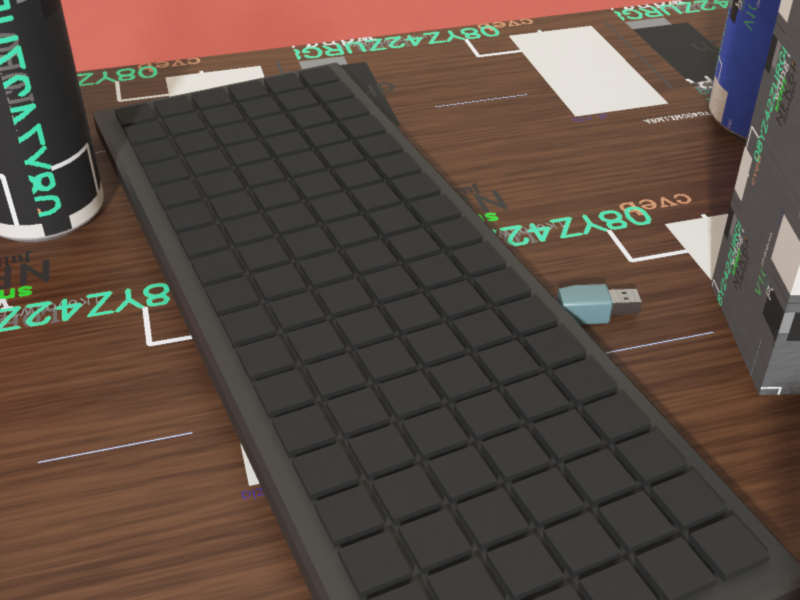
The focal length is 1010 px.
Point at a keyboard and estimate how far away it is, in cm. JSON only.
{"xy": [413, 367], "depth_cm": 35.0}
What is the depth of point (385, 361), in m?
0.351
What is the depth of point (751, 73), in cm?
47.5
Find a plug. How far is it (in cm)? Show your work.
Location: (598, 302)
Edge pixels: (561, 304), (640, 304)
Apparent span = 640 - 561 = 79 px
Physical span ~ 3.1 cm
Distance = focal length * physical span / apparent span = 1010 * 3.1 / 79 = 39.6 cm
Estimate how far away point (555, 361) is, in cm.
35.1
